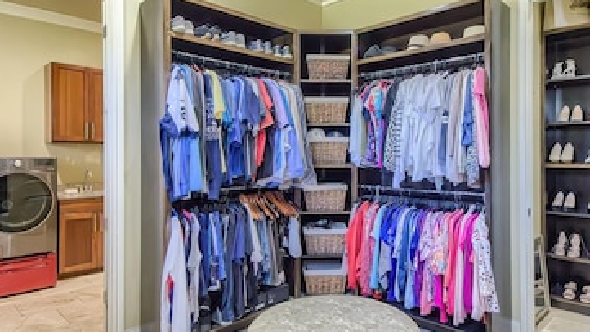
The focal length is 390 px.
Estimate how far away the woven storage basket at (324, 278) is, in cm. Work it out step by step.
Edges: (303, 277), (346, 277)
Real span ≈ 34.8 cm
Span in pixels = 346 - 303 = 43 px
Depth = focal length * real span / span in pixels = 390 * 34.8 / 43 = 315.6 cm
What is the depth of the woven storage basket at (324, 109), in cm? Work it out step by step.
Edges: (304, 109), (348, 109)
Real span ≈ 37.2 cm
Span in pixels = 348 - 304 = 44 px
Depth = focal length * real span / span in pixels = 390 * 37.2 / 44 = 329.7 cm
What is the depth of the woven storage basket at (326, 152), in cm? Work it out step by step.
Edges: (309, 146), (348, 146)
Real span ≈ 32.8 cm
Span in pixels = 348 - 309 = 39 px
Depth = focal length * real span / span in pixels = 390 * 32.8 / 39 = 328.0 cm
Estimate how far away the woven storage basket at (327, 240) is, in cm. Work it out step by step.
Edges: (303, 240), (345, 240)
Real span ≈ 34.6 cm
Span in pixels = 345 - 303 = 42 px
Depth = focal length * real span / span in pixels = 390 * 34.6 / 42 = 321.3 cm
